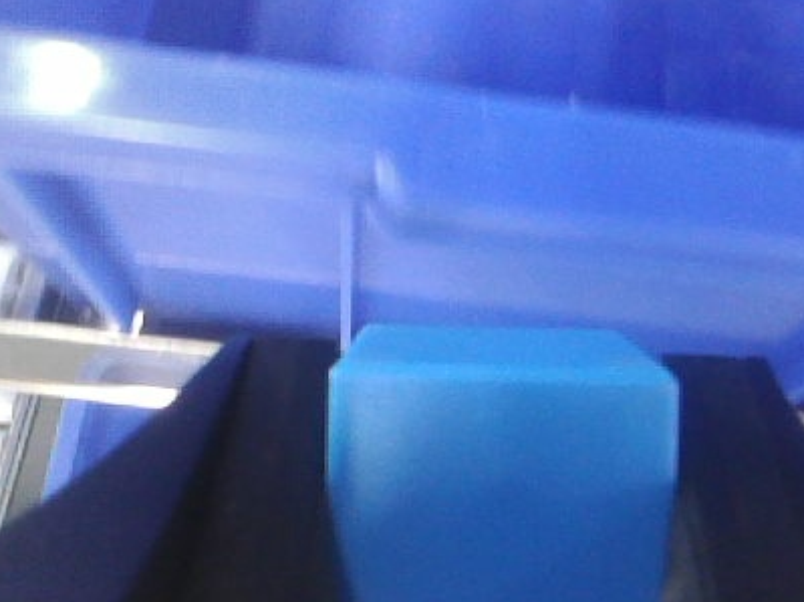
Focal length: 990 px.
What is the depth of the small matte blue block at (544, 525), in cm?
9.3
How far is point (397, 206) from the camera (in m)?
0.166
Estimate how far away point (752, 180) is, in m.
0.173
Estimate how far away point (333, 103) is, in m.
0.169
